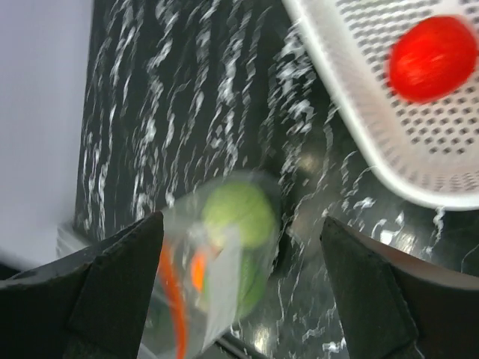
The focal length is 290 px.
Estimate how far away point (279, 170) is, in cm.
42.5
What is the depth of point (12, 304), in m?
0.053
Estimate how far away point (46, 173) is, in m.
0.721
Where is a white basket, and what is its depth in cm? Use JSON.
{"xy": [420, 147], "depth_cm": 32.4}
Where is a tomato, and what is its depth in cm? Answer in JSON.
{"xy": [432, 59], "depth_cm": 26.1}
